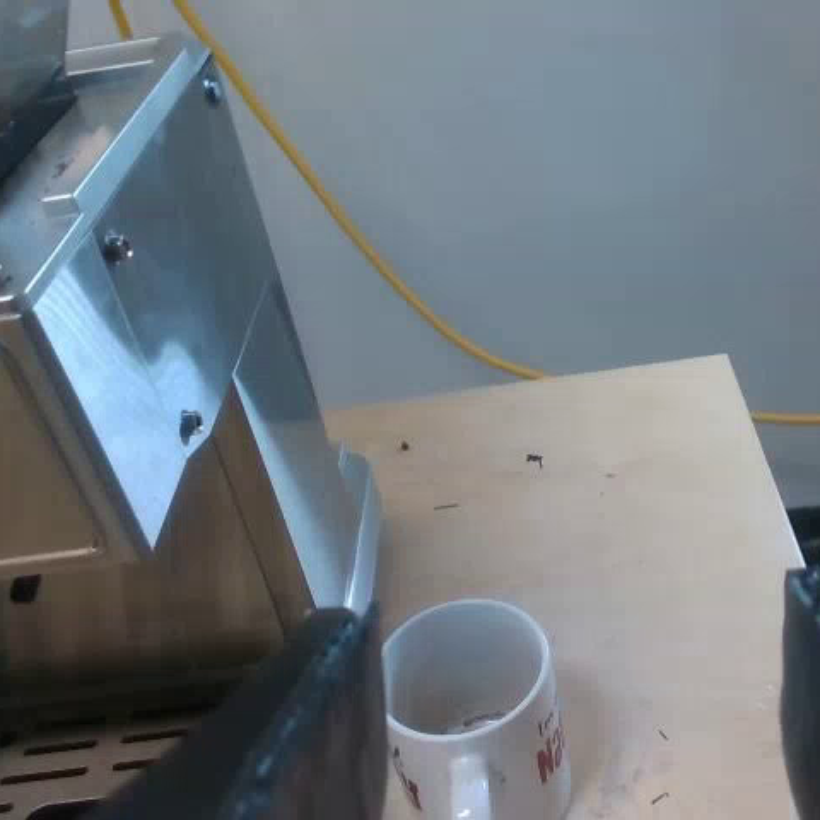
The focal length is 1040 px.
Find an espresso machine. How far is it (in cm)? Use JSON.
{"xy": [127, 465], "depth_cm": 33.9}
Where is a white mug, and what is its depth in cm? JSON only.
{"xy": [477, 742], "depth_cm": 43.8}
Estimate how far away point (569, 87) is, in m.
1.172
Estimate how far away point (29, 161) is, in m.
0.376
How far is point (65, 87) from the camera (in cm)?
44.0
